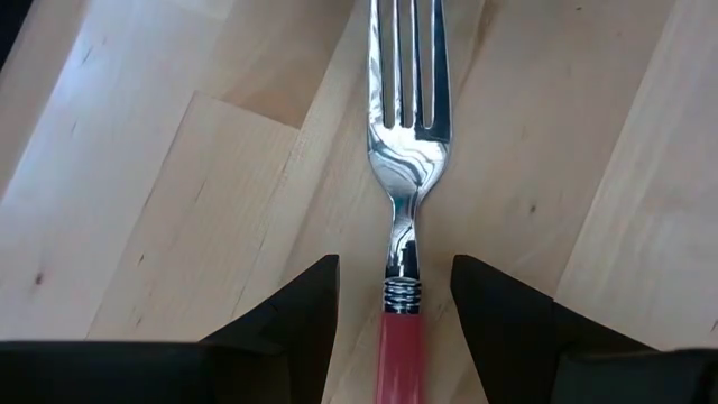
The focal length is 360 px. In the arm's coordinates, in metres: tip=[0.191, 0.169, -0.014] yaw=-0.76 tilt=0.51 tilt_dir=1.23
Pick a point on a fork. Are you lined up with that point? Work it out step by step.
Fork: pixel (410, 168)
Where the gripper would land: (396, 268)
Gap right in the picture ≈ 0.007 m
Gap up in the picture ≈ 0.027 m
Picture right, in the arm's axes = (cos(yaw), sin(yaw)) = (cos(-0.76), sin(-0.76)) = (0.725, -0.689)
Picture up, in the arm's axes = (-sin(yaw), cos(yaw)) = (0.689, 0.725)
Move = gap right · picture right + gap up · picture up = 0.007 · (0.725, -0.689) + 0.027 · (0.689, 0.725) = (0.024, 0.015) m
New position = tip + move = (0.191, 0.169) + (0.024, 0.015) = (0.215, 0.184) m
Distance to move = √(0.024² + 0.015²) = 0.028 m
Lined up (within 0.02 m)? 0.028 ≥ 0.02, so no
